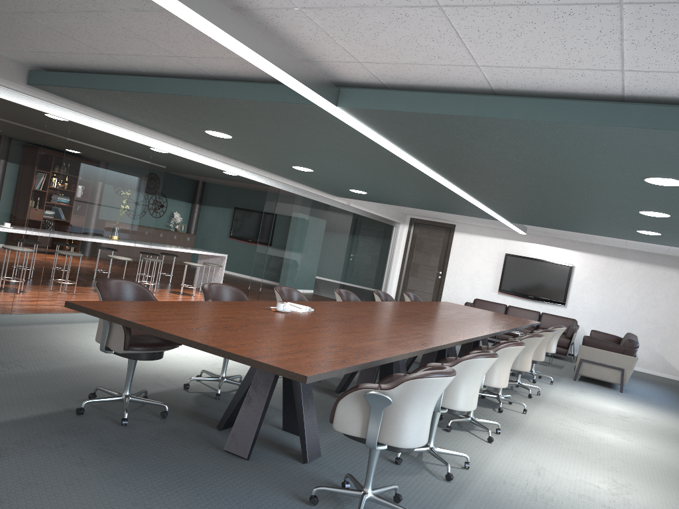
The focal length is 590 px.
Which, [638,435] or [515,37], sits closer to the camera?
[515,37]

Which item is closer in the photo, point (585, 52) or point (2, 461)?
point (585, 52)

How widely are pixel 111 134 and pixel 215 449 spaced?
3724 millimetres

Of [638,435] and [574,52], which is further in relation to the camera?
[638,435]

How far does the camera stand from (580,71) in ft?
8.67

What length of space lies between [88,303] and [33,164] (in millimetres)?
2808

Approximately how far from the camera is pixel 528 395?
632 centimetres

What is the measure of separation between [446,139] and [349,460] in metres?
2.09

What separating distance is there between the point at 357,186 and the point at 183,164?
10.4 ft

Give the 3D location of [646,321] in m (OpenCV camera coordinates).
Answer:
(5.65, 1.24, 10.84)

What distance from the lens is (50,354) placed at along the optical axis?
4.44m

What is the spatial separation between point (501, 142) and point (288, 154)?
275 centimetres

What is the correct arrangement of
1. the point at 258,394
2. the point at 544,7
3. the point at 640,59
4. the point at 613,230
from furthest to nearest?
1. the point at 613,230
2. the point at 258,394
3. the point at 640,59
4. the point at 544,7

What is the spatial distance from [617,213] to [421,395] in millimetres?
4022

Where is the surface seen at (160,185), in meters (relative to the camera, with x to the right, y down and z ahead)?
(-1.97, -0.75, 6.46)

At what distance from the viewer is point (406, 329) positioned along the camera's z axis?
433 centimetres

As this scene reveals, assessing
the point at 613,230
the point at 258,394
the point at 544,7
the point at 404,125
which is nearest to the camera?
the point at 544,7

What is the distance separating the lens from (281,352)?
8.55 ft

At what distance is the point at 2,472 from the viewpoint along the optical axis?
2.51 m

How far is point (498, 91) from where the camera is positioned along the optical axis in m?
3.15

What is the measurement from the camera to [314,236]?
9698 mm

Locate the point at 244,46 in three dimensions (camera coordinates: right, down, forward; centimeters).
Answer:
(-43, -94, 267)

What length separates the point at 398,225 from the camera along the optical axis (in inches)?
507
